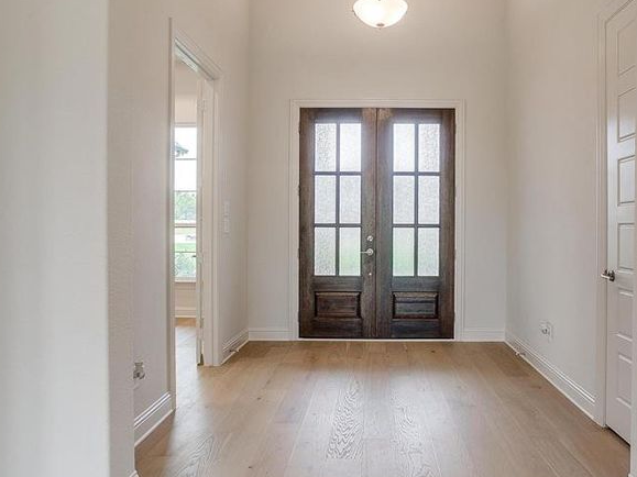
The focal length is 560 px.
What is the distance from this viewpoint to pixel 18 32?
207cm

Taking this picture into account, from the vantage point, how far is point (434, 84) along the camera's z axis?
16.9ft

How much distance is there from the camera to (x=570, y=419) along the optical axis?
3.06 m

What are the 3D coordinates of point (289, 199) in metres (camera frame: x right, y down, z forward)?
(-0.26, -0.37, 5.29)

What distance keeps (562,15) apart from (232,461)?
3355 millimetres

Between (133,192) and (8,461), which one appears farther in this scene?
(133,192)

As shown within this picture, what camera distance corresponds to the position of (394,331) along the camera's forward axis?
528 cm

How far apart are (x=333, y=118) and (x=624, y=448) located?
3686mm

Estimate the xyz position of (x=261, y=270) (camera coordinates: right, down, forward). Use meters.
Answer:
(-0.52, 0.30, 5.33)

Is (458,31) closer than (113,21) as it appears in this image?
No

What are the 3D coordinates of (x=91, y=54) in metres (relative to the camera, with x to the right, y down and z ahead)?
(-0.78, -0.64, 2.04)

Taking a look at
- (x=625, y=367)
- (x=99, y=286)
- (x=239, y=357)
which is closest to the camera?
(x=99, y=286)

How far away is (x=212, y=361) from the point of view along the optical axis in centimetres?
438

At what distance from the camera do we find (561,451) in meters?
2.63

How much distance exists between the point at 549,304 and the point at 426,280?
149cm

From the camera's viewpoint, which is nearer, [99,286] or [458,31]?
[99,286]

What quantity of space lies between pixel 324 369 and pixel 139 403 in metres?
1.60

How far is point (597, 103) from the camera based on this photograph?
9.92ft

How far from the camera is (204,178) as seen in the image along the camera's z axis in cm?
435

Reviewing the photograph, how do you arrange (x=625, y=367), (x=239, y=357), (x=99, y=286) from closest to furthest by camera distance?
(x=99, y=286) → (x=625, y=367) → (x=239, y=357)

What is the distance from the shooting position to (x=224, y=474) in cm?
250

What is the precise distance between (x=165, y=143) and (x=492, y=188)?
305 cm

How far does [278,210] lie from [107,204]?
10.8 feet
